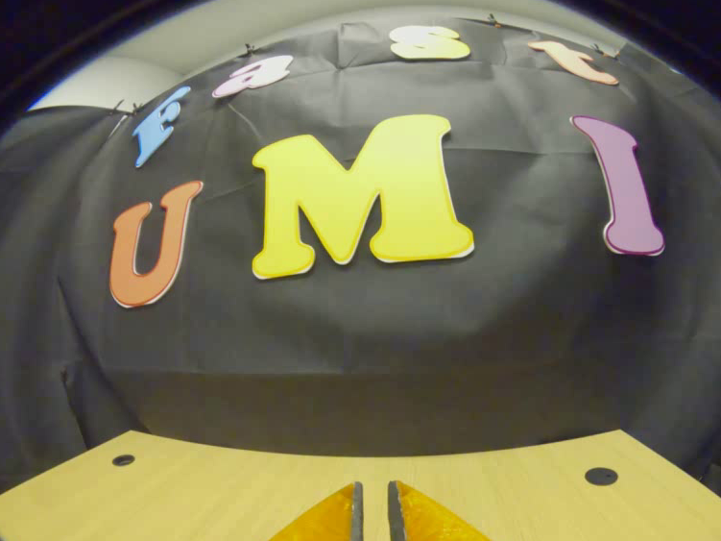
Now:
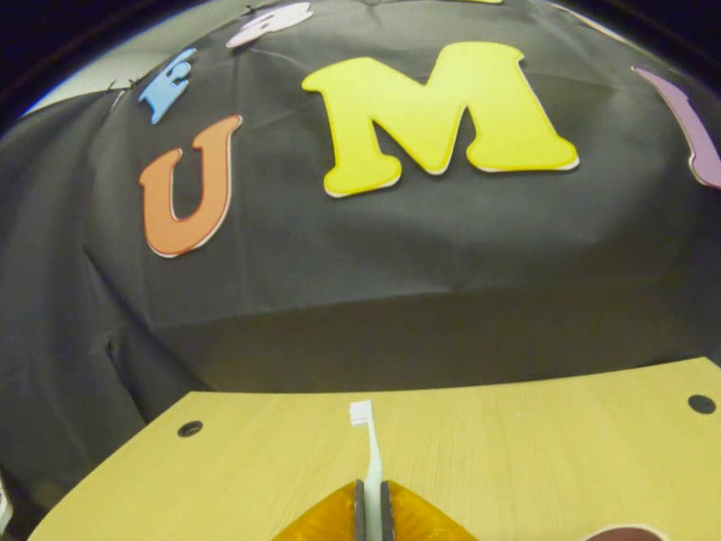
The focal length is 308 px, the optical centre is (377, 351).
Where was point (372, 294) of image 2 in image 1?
[278, 368]
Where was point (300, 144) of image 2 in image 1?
[241, 221]
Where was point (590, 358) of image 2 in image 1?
[485, 435]
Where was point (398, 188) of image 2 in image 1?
[311, 275]
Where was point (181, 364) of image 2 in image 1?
[124, 404]
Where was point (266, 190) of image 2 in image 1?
[208, 263]
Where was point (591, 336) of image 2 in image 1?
[483, 415]
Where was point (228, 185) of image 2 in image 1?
[181, 251]
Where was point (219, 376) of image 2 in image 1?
[154, 421]
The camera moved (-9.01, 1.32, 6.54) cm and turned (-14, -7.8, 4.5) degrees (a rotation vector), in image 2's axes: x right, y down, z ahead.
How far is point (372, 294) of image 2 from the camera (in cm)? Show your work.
In image 1: (278, 368)
Lens distortion: too large to triangulate
Depth by eye ≈ 43.4 cm
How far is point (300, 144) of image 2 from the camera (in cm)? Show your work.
In image 1: (241, 221)
Lens distortion: too large to triangulate
Depth by eye ≈ 37.3 cm
